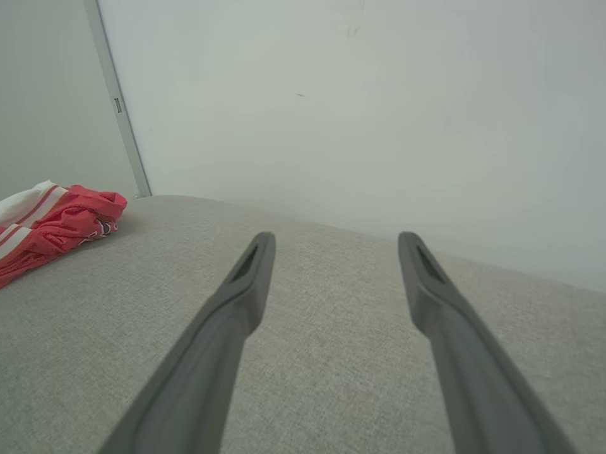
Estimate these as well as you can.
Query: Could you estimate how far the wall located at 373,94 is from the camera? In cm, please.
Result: 47.5 centimetres
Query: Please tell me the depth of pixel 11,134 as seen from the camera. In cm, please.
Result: 72.6 centimetres
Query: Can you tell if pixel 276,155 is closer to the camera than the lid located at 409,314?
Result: Not visible
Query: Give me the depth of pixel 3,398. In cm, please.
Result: 20.9 centimetres
